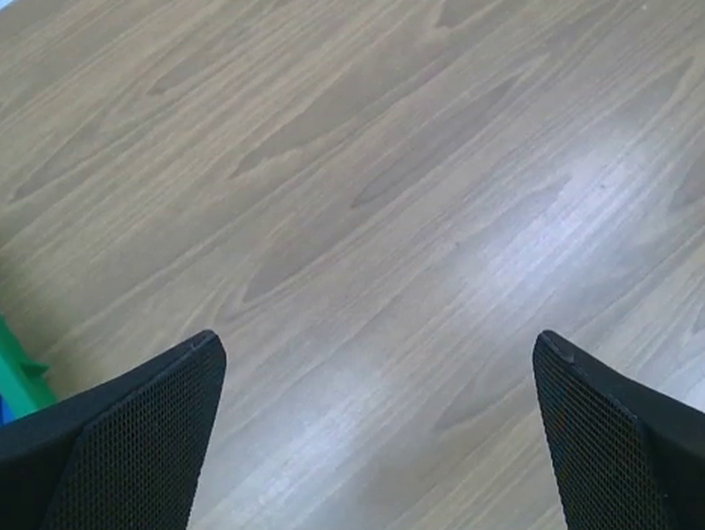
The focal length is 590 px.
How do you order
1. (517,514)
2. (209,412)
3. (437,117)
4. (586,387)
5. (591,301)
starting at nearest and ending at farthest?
(586,387) → (209,412) → (517,514) → (591,301) → (437,117)

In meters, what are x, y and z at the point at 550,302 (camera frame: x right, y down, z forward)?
(0.129, 0.025, 0.376)

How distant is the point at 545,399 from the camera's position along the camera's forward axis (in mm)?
135

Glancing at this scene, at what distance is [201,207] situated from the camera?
1.371 ft

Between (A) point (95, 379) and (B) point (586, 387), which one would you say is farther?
(A) point (95, 379)

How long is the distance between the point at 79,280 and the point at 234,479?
171mm

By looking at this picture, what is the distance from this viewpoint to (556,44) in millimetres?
427

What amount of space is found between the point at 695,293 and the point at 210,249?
0.323m

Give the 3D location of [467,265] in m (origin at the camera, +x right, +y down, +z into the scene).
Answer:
(0.076, 0.000, 0.388)

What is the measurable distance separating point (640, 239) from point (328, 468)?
25.2 cm

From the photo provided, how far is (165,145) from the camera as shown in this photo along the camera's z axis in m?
0.433

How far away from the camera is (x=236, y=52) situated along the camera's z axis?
1.473ft

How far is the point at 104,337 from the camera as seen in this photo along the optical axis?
1.311 feet

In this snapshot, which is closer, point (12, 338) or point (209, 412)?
point (209, 412)

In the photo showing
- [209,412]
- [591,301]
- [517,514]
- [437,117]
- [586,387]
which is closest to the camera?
[586,387]

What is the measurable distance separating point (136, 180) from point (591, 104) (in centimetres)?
32.7

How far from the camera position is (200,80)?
445mm

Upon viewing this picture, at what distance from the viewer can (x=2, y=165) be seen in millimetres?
442

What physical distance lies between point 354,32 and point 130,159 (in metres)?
0.187

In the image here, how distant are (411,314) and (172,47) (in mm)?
271

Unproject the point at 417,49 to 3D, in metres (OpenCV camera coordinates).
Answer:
(0.048, -0.160, 0.436)

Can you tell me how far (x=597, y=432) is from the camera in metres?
0.100

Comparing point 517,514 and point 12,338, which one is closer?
point 517,514
